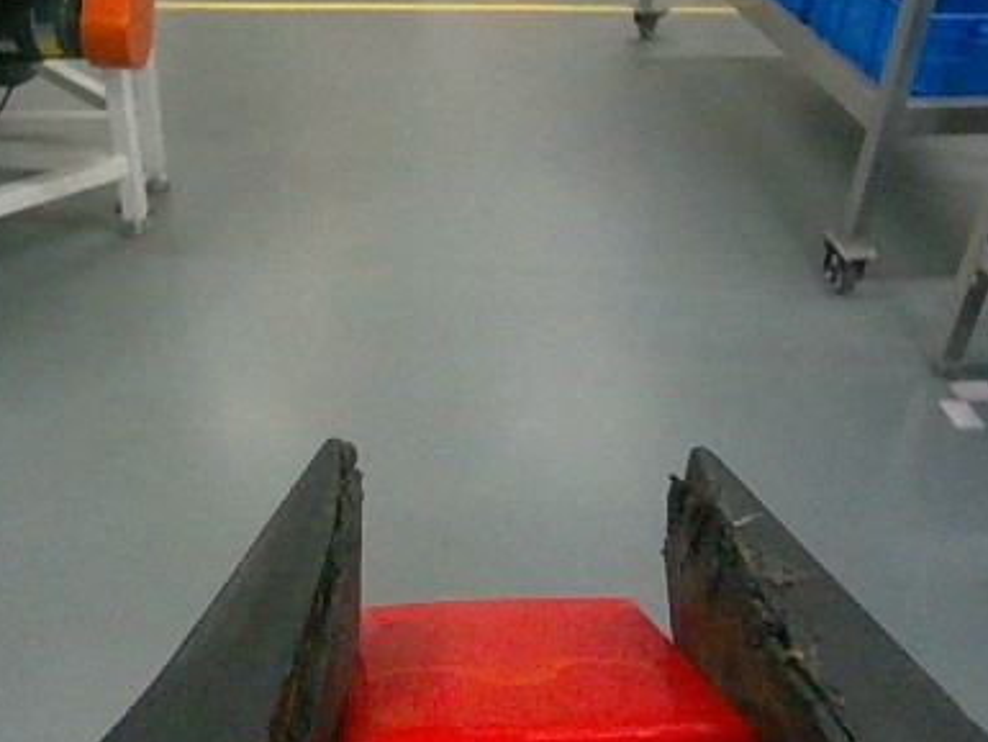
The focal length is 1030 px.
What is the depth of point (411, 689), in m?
0.084
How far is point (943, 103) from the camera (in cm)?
183.8
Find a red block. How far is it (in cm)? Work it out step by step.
Location: (547, 722)
Edges: (345, 724), (745, 724)
Size in pixels = 745 - 345 = 400 px
Physical size ≈ 3.1 cm
Distance = focal length * physical size / size in pixels = 1030 * 3.1 / 400 = 8.0 cm
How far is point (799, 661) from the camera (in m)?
0.070
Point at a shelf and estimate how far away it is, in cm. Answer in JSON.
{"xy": [912, 29], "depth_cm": 175.2}
